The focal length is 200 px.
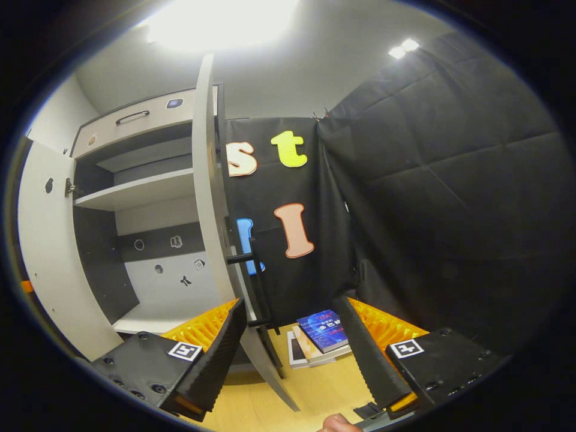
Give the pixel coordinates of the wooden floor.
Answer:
(267, 402)

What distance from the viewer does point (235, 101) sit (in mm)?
1020

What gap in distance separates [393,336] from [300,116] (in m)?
1.366

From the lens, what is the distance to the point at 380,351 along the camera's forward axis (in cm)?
6.3

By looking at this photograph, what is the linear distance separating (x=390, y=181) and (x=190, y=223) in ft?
2.650

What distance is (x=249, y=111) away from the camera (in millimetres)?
1044

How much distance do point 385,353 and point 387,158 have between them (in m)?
0.800

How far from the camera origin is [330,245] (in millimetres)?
1050

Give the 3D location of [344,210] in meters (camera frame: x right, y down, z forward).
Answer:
(0.311, -0.037, 1.037)

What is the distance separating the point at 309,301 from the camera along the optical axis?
3.285 ft

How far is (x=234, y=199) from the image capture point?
0.931 meters

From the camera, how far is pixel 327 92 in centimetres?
120.4

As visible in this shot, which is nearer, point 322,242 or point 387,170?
point 387,170

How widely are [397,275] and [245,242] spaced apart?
0.737 m

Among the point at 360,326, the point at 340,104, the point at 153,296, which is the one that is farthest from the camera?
the point at 340,104

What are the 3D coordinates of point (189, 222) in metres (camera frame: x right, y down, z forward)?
(-0.373, 0.025, 0.660)

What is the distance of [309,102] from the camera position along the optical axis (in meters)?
1.177

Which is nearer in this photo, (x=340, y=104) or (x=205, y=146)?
(x=205, y=146)
